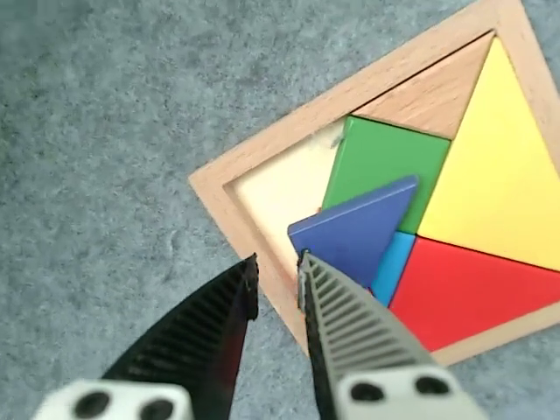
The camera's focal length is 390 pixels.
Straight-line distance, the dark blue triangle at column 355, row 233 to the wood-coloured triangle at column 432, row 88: 0.054 meters.
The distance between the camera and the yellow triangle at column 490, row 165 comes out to 0.135 meters.
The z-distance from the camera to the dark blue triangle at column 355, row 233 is 0.141 meters.
